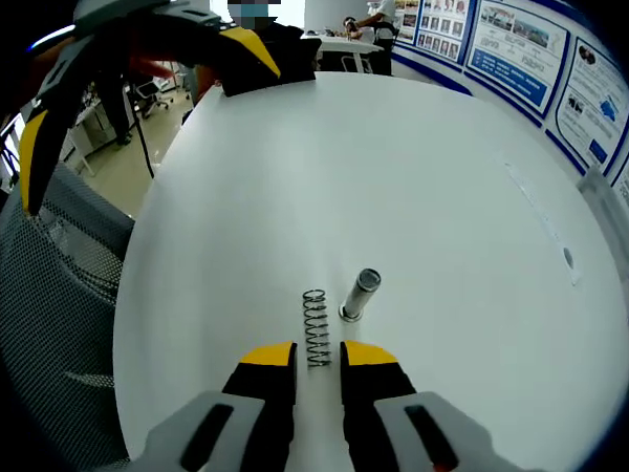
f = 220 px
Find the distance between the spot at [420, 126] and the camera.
33 centimeters

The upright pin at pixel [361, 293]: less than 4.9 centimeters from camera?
No

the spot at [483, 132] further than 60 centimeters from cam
No

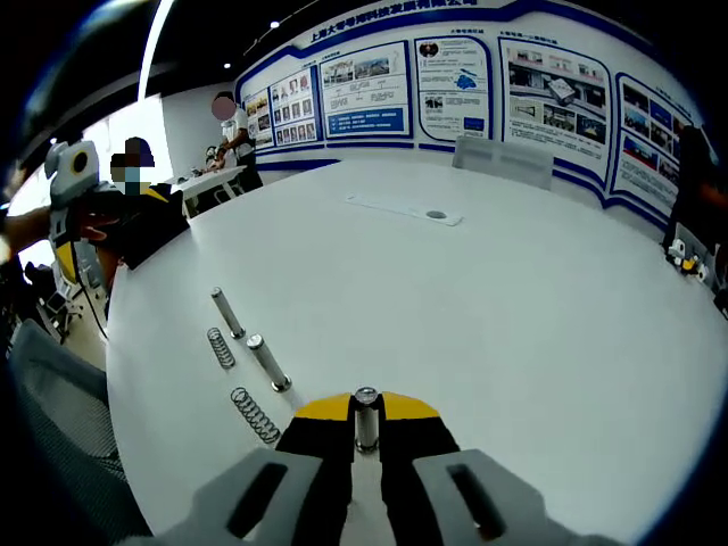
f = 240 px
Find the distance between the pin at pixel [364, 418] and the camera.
11 centimeters

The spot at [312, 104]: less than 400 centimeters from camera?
Yes

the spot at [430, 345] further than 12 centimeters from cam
Yes

